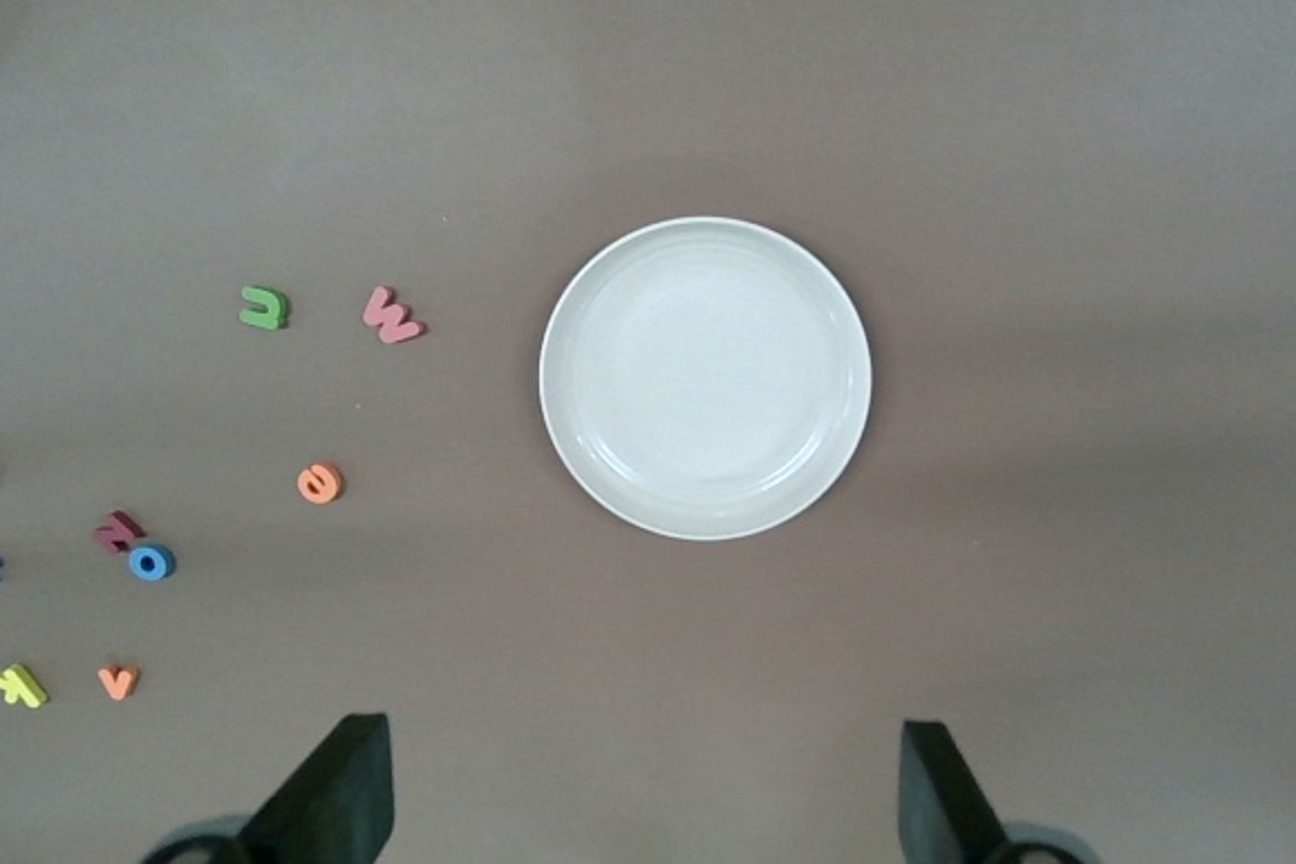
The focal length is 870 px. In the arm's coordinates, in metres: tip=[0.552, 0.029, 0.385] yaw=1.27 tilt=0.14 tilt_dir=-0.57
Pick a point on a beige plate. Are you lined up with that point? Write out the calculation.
Beige plate: pixel (706, 377)
Spot straight below the gripper: (710, 364)
Gap right in the image ≈ -0.003 m
Gap up in the image ≈ -0.008 m
Image right, in the arm's axes = (cos(yaw), sin(yaw)) = (cos(1.27), sin(1.27)) = (0.296, 0.955)
Image up, in the arm's axes = (-sin(yaw), cos(yaw)) = (-0.955, 0.296)
Move = gap right · image right + gap up · image up = -0.003 · (0.296, 0.955) + (-0.008) · (-0.955, 0.296) = (0.007, -0.005) m
Goal = tip + move = (0.552, 0.029) + (0.007, -0.005) = (0.559, 0.024) m
Distance to move = √(0.007² + (-0.005)²) = 0.009 m
Lined up (within 0.02 m)? 0.009 < 0.02, so yes
